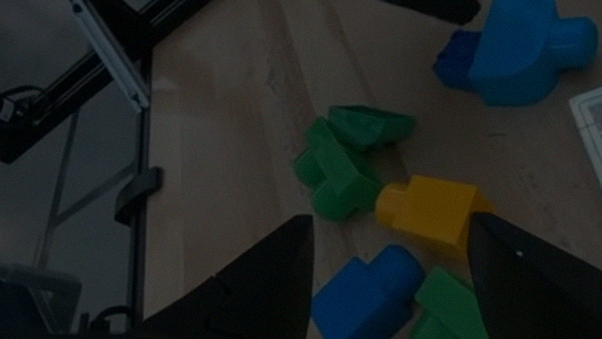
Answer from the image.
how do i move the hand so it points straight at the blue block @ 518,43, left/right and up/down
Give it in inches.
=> right: 3.3, then up: 0.6
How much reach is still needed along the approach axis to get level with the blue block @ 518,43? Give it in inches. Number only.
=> 6.8
